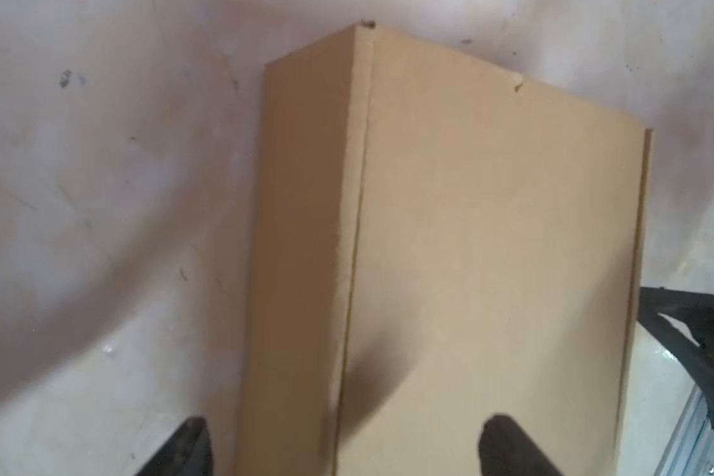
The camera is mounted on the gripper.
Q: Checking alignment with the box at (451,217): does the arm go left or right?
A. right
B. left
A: A
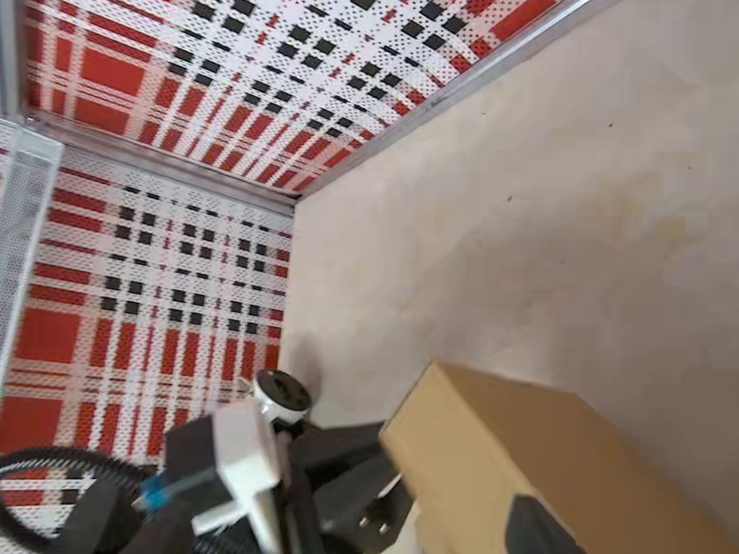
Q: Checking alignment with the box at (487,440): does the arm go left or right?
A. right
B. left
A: A
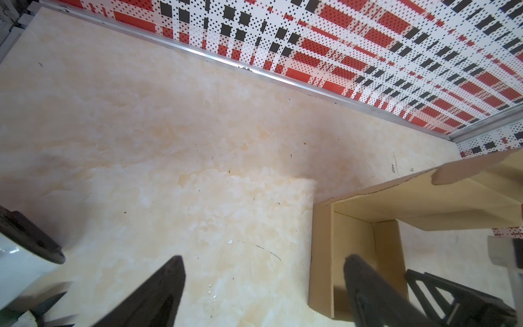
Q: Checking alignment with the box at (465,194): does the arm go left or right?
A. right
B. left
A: A
